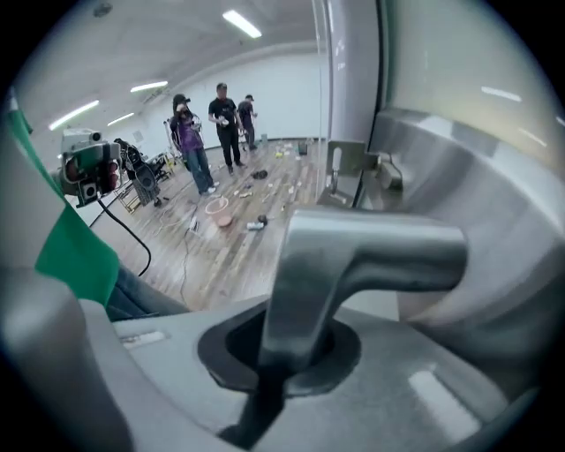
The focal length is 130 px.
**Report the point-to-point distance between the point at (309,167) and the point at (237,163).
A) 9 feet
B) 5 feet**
B

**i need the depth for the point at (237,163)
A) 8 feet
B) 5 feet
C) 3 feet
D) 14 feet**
A

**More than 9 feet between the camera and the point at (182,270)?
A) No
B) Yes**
A

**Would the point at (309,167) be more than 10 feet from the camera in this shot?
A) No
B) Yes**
A

